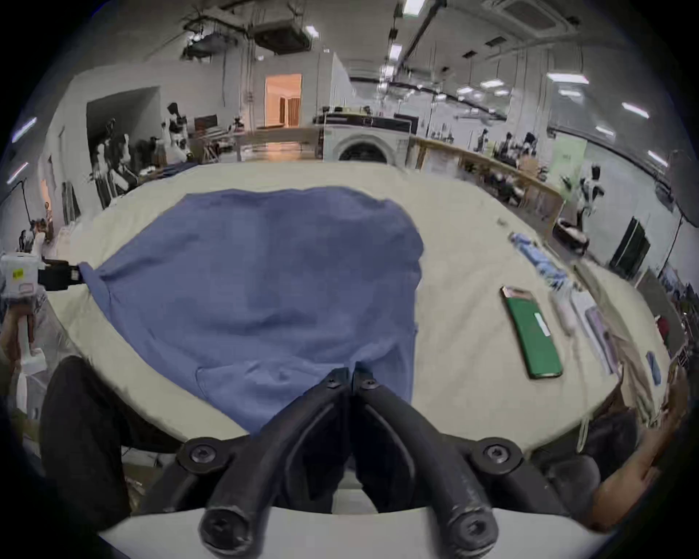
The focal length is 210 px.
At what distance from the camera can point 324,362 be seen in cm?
16.5

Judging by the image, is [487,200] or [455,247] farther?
[487,200]

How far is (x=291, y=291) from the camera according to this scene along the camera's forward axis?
242 mm

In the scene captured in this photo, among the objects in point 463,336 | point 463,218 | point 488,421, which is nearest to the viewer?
point 488,421

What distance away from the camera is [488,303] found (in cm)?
26.5

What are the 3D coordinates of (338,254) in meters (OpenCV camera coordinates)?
(-0.014, -0.034, 0.278)

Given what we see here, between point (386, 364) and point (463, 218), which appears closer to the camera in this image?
point (386, 364)

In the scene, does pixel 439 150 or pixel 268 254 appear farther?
pixel 439 150

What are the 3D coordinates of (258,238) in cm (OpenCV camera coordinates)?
(-14.9, -6.7, 31.6)

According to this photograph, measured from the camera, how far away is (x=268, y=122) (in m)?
4.788

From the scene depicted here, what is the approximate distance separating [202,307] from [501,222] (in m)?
0.779

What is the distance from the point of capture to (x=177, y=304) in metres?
0.209

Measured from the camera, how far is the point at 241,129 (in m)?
2.809

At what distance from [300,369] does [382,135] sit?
148.6cm

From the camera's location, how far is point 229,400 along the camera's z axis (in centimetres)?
13.5

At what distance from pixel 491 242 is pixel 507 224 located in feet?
0.804

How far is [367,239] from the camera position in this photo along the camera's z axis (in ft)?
0.962

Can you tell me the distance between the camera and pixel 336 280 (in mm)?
254

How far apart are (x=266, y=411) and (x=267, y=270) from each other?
0.182 meters

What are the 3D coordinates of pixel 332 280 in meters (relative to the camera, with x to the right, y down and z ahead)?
(-0.021, 0.001, 0.255)

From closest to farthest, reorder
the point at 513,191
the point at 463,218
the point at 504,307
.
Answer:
the point at 504,307 → the point at 463,218 → the point at 513,191

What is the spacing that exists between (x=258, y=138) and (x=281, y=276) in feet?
5.441

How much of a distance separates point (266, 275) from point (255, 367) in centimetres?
13.0
